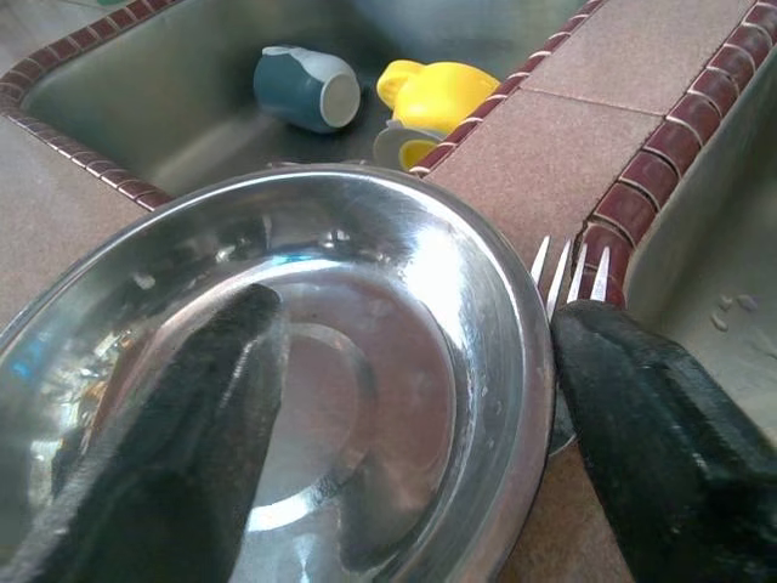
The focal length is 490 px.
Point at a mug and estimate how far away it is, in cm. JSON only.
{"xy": [308, 88], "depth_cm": 48.2}
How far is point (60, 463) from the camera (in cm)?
14.3
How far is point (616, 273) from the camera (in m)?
0.15
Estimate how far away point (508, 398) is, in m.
0.10
